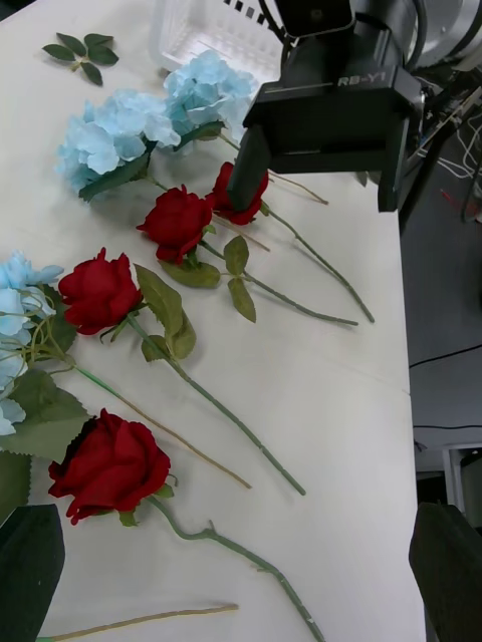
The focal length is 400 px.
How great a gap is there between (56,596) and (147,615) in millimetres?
68

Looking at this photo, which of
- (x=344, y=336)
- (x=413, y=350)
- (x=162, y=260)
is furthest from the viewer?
(x=413, y=350)

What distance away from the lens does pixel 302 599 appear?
34.2cm

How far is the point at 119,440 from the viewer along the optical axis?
0.293 metres

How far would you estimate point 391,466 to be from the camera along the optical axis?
44.8 cm

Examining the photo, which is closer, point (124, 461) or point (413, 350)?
point (124, 461)

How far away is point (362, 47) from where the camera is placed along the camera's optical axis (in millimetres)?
251

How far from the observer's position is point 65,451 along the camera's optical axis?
291mm

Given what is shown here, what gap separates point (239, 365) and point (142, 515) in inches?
6.99

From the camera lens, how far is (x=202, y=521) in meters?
0.343

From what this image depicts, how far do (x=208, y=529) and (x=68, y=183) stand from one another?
1.361 feet

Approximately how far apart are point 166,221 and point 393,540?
414mm

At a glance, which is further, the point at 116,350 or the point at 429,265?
the point at 429,265

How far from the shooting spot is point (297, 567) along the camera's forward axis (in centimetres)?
35.4

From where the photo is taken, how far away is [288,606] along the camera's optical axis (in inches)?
13.21

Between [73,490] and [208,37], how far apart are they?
876mm

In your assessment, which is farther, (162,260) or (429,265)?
(429,265)

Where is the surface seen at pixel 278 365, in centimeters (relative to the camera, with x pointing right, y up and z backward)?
(4.6, -5.2, -45.8)

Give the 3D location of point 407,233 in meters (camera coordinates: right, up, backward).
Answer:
(0.937, 0.491, -2.183)

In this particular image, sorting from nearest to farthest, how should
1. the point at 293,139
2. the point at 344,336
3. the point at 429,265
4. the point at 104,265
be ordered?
the point at 293,139 < the point at 104,265 < the point at 344,336 < the point at 429,265

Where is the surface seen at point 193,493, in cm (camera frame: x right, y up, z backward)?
(-4.1, -15.4, -35.2)

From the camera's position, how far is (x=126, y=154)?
434 mm

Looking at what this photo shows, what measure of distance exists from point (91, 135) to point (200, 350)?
10.20 inches
